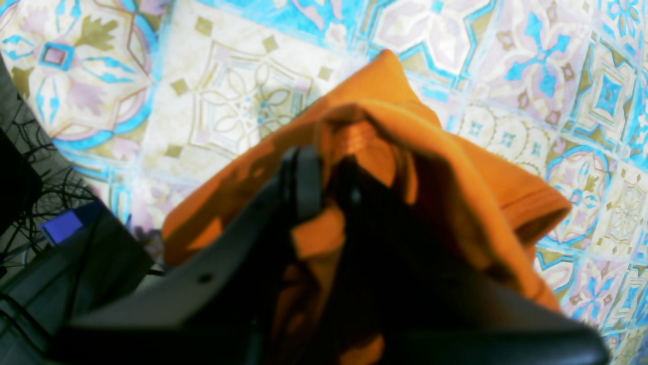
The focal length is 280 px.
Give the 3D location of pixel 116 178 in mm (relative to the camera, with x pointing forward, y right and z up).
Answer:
(138, -103, 3)

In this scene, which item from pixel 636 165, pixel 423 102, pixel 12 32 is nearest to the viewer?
pixel 12 32

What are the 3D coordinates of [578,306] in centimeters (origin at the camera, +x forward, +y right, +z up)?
(26.6, 24.9, -11.9)

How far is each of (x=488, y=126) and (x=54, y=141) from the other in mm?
249

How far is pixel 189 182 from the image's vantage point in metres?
0.147

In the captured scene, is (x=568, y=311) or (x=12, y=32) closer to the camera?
(x=12, y=32)

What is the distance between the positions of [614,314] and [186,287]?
0.425 metres

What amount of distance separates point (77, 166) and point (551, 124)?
301 mm

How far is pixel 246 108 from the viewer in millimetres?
147

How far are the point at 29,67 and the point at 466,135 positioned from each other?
23.7 cm

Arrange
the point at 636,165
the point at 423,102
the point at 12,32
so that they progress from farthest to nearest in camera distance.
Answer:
the point at 636,165 → the point at 423,102 → the point at 12,32

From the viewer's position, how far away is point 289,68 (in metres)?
0.149

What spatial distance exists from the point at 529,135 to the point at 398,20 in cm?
13.1

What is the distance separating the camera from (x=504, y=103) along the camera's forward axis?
0.190 metres

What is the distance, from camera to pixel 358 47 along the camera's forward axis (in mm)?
156

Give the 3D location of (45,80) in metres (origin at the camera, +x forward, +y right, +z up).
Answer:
(0.122, -0.124, 0.046)

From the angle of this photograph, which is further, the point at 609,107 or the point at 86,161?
the point at 609,107

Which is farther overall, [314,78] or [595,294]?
[595,294]

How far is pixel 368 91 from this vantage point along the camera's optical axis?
15.2 cm

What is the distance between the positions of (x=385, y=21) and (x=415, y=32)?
2.1cm

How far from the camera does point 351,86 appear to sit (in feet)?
0.505

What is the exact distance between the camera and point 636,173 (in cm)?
24.7

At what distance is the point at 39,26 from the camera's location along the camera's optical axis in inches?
4.62
